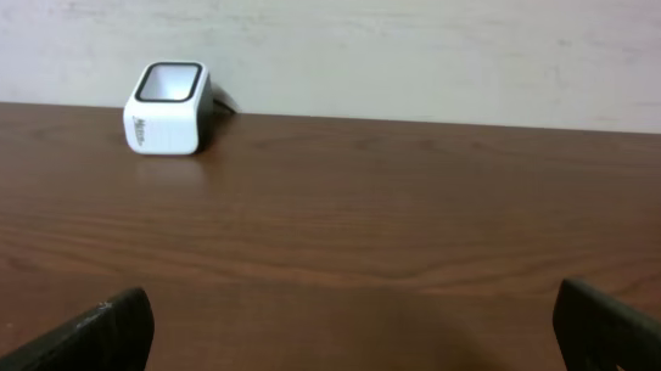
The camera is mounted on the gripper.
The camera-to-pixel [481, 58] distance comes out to 54.5 centimetres.
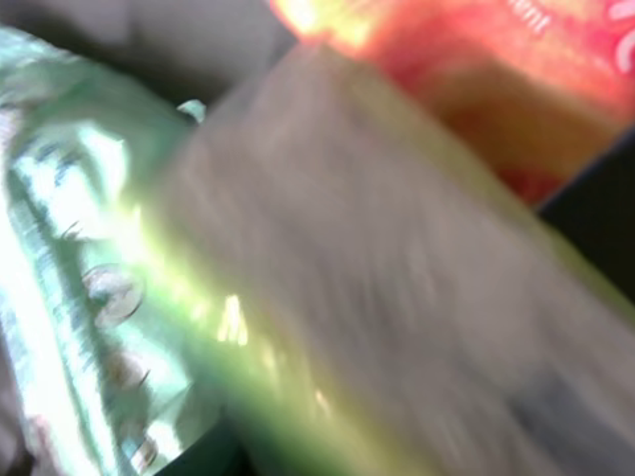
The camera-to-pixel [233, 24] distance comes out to 8.8 centimetres.
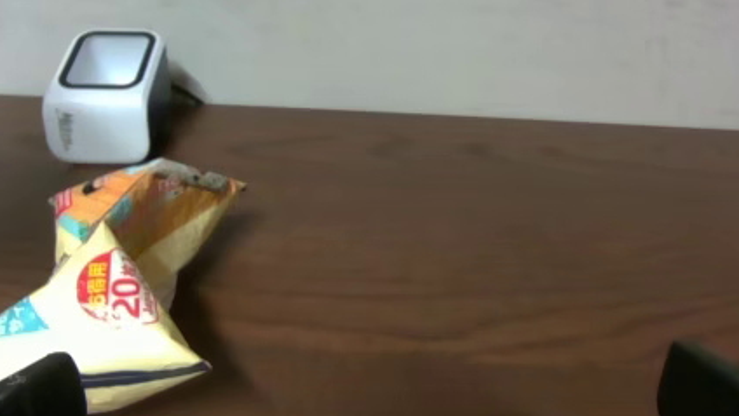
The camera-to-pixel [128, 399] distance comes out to 22.8 centimetres.
